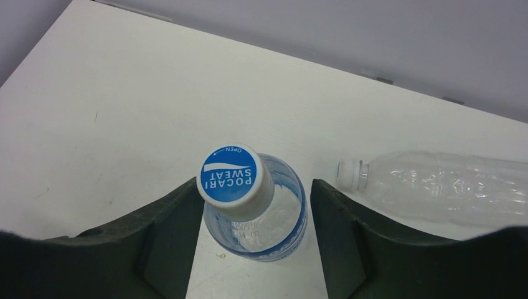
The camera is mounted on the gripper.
the blue-labelled bottle @ [249, 185] vs the plain bottle @ [457, 189], which is further away
A: the blue-labelled bottle
B: the plain bottle
B
Not the length, the width: how wide is the blue label?
A: 0.4 inches
B: 0.1 inches
C: 0.9 inches
D: 0.2 inches
C
Not the pixel distance, the real one: how far is the blue label @ [230, 166] from the blue-labelled bottle @ [249, 185]?
0.5 inches.
Depth reading at the blue label?
A: 8.7 inches
B: 2.3 inches
C: 4.4 inches
C
